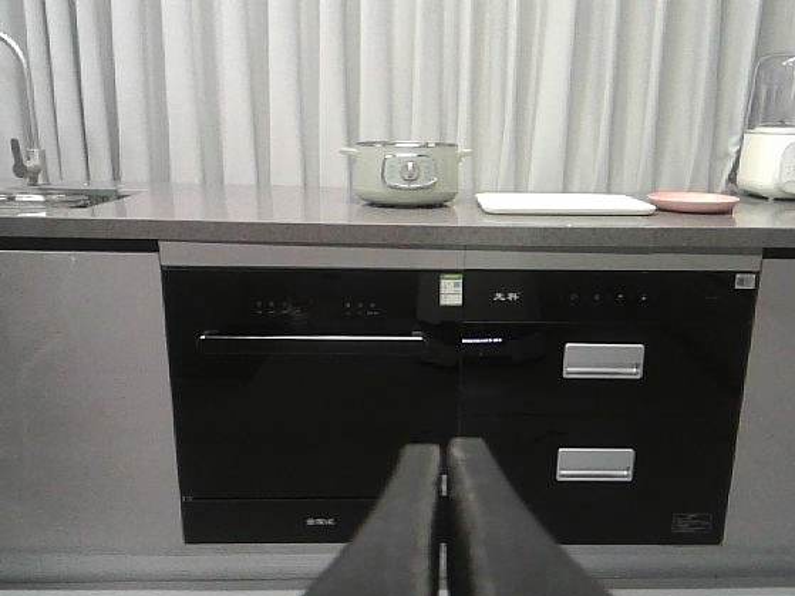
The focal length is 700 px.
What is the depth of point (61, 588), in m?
1.57
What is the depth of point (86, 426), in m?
1.45
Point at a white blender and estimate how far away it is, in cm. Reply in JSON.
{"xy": [791, 127], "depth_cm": 181.3}
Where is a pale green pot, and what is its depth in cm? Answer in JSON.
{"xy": [407, 172], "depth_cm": 151.0}
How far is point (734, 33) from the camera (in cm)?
188.2
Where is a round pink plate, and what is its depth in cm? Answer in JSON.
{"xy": [691, 202], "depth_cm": 153.2}
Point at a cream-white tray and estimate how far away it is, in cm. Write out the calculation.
Position in the image: (566, 202)
Edge pixels: (478, 204), (652, 204)
Span in the image = 652 − 478 = 174 px
True span ≈ 39.3 cm
Distance from the camera = focal length × true span ÷ span in the image = 700 × 39.3 ÷ 174 = 158.1 cm
